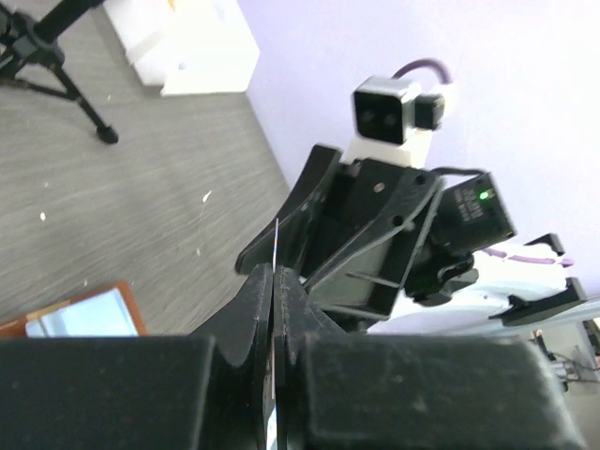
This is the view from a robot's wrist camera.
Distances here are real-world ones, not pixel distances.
> How far is it from the spot at pixel column 185, row 29 over to the spot at pixel column 350, row 44? A rough figure will do.
312 mm.
> Quick sanity check: the spot at pixel column 398, row 33 more than 320 mm out from the camera?
Yes.
> Along the viewing direction, how far away is the spot at pixel column 185, row 29? A rough figure will do.
544 mm.
